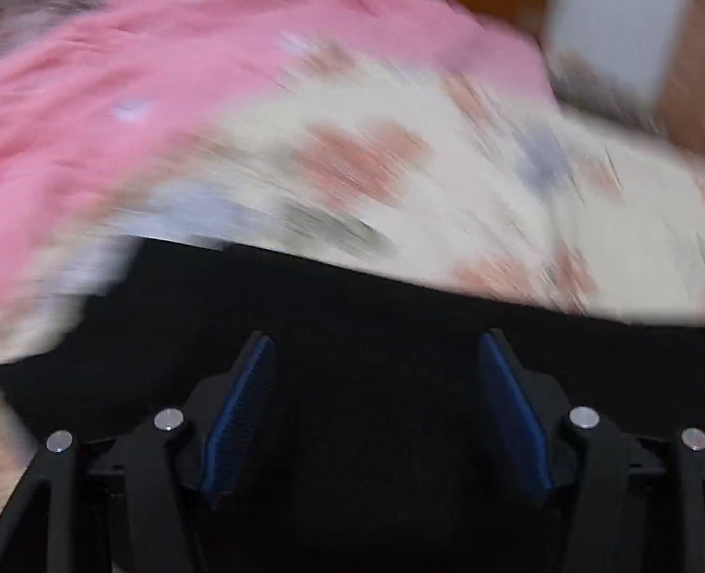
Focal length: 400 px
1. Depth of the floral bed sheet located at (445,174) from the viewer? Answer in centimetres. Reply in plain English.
The estimated depth of the floral bed sheet located at (445,174) from the camera is 31.3 cm.
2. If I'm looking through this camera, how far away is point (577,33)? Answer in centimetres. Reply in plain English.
Relative to the camera, point (577,33) sits at a depth of 123.2 cm.
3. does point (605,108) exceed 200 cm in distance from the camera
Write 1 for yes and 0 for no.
0
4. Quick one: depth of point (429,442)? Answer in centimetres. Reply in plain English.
Point (429,442) lies at roughly 16.5 cm from the camera.
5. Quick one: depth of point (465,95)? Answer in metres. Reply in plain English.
The distance from the camera to point (465,95) is 0.412 m.
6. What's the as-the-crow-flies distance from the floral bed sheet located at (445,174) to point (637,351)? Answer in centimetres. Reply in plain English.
The floral bed sheet located at (445,174) and point (637,351) are 20.3 cm apart.
